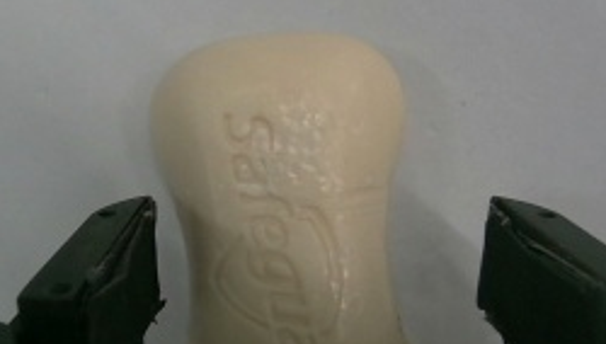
<question>camera to the point at x=54, y=156 distance pls</question>
<answer>About 12.7 cm</answer>
<question>I want to know how far the point at x=30, y=146 is from the camera.</question>
<answer>About 12.7 cm</answer>
<question>Checking: how far is the point at x=478, y=52 from my camera right now?</question>
<answer>About 13.0 cm</answer>
<question>Give me the range from the camera to the point at x=39, y=148.</question>
<answer>About 12.7 cm</answer>
